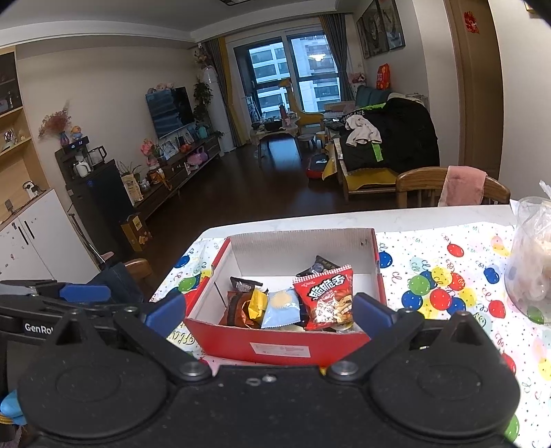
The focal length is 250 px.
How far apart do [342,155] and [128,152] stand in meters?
2.479

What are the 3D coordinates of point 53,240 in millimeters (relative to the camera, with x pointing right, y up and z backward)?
(-1664, -44, -1445)

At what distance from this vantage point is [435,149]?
66.81 inches

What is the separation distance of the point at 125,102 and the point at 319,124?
342.8 cm

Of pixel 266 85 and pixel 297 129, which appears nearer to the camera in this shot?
pixel 297 129

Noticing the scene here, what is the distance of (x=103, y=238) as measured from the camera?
2.146 meters

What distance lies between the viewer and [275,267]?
52.9cm

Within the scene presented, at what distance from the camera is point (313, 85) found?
170.73 inches

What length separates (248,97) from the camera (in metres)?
4.615

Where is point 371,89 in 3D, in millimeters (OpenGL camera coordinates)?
(1427, 2043, -3020)

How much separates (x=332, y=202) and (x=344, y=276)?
1.970 m

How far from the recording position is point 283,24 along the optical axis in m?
3.636

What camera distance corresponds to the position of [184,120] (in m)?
3.849

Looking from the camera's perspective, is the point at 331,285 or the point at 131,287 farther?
the point at 131,287

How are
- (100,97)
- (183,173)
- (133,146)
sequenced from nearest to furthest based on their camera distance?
(100,97), (133,146), (183,173)

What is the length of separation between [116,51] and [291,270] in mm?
3617

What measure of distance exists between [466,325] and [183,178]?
365.2 centimetres

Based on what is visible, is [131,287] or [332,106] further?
[332,106]

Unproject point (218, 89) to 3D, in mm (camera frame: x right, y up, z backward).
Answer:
(-980, 2750, -4252)

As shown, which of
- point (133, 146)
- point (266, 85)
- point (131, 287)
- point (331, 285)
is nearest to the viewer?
point (331, 285)

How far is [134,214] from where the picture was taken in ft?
7.468

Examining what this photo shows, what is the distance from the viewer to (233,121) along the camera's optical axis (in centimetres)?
466.3

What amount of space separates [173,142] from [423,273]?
393.6cm
